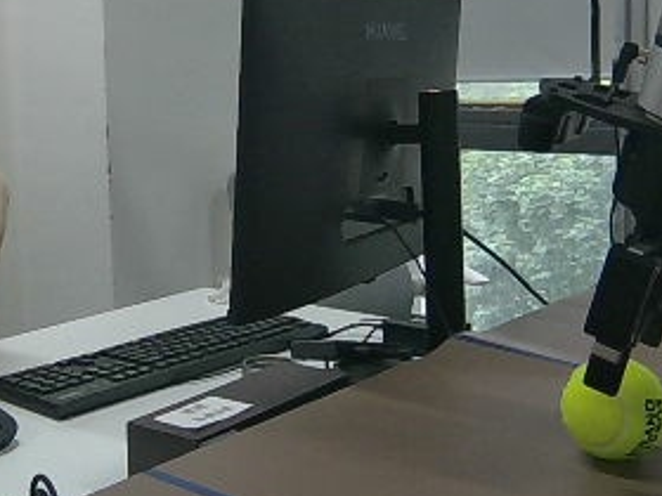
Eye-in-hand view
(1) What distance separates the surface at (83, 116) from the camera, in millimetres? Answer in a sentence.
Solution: Along the camera's viewing axis, the surface at (83, 116) is 2327 millimetres out.
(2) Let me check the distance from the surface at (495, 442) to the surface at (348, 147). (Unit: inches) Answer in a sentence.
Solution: The straight-line distance between the surface at (495, 442) and the surface at (348, 147) is 16.0 inches.
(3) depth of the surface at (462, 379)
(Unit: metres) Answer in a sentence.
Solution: The surface at (462, 379) lies at roughly 0.940 metres from the camera.
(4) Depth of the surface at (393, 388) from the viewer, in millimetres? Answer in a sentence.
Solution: Seen from the camera, the surface at (393, 388) lies at a depth of 910 millimetres.
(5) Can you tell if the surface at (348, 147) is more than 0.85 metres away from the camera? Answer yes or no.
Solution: yes
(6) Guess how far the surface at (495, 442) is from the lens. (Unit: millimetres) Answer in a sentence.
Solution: Measured from the camera, the surface at (495, 442) is 793 millimetres away.
